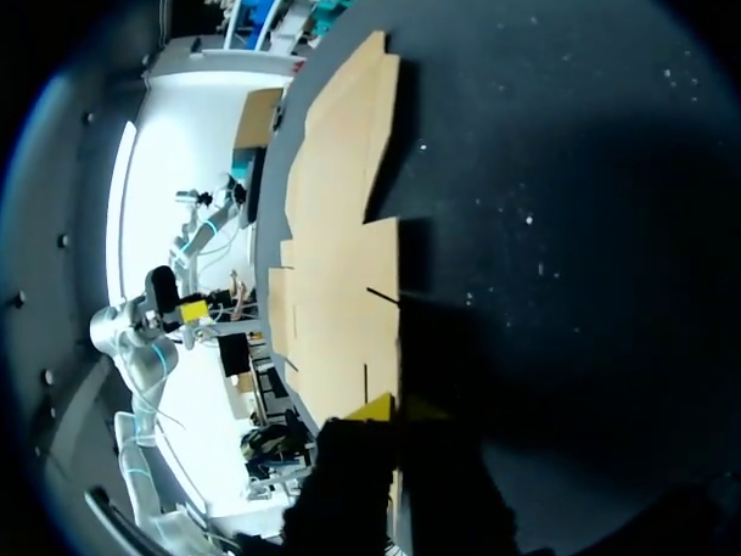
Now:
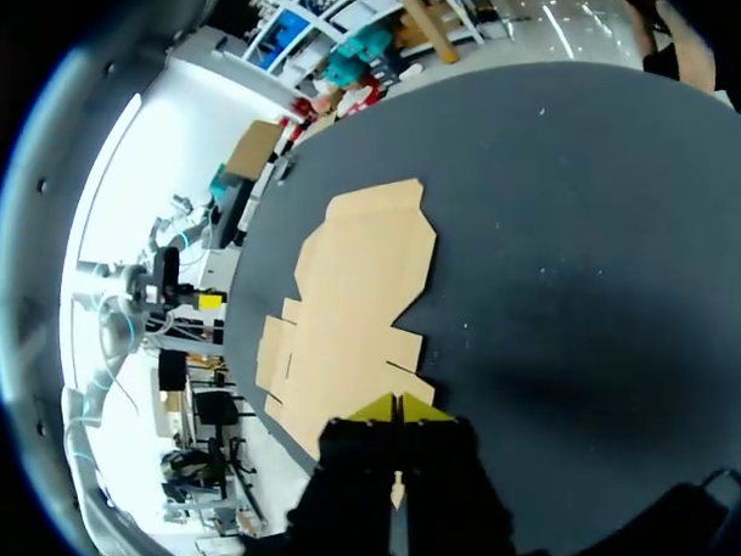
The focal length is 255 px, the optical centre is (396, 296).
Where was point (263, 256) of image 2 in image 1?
[269, 209]
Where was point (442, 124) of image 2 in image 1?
out of view
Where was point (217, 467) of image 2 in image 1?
[296, 437]
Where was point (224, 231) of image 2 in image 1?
[249, 204]
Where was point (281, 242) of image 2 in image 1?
[278, 185]
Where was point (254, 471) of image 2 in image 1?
hidden
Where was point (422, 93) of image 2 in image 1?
out of view
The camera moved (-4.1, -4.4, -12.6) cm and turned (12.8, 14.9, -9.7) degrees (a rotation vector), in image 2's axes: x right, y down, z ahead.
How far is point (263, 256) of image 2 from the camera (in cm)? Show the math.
In image 1: (269, 209)
Lens distortion: too large to triangulate
Depth ≈ 55.8 cm
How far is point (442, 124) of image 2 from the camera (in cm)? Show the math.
In image 1: out of view, so can't triangulate
Depth ≈ 29.4 cm
